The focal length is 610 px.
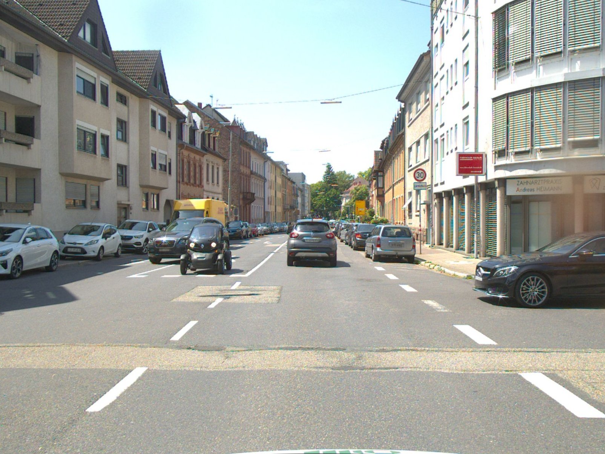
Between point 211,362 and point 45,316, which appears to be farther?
point 45,316

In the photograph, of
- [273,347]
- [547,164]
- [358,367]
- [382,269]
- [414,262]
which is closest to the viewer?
[358,367]

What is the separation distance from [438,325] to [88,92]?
28841mm

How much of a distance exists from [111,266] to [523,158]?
14.6 metres

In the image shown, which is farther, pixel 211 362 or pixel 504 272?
pixel 504 272

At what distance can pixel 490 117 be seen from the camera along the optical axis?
2121 cm

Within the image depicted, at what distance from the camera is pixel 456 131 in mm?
27227

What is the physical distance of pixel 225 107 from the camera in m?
39.2

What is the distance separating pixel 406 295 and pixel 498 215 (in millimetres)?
8999

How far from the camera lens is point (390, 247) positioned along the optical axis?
935 inches

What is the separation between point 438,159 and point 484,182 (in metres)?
8.77

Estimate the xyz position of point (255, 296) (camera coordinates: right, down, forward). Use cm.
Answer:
(-98, 137, 1276)

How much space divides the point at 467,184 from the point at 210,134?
1705 inches

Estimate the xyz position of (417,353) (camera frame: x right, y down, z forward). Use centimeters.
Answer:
(137, 143, 724)

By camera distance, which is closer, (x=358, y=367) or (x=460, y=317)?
(x=358, y=367)

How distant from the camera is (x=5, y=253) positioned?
1694 centimetres

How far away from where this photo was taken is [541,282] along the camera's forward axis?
11.4m

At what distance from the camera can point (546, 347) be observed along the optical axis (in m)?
7.54

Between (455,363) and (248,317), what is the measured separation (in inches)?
165

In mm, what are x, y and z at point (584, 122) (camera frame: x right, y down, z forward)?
(8229, -2903, 17561)

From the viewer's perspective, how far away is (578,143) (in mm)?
18301

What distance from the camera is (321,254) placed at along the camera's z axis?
20.5 meters

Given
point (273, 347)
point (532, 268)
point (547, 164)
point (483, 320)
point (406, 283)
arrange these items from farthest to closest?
point (547, 164), point (406, 283), point (532, 268), point (483, 320), point (273, 347)
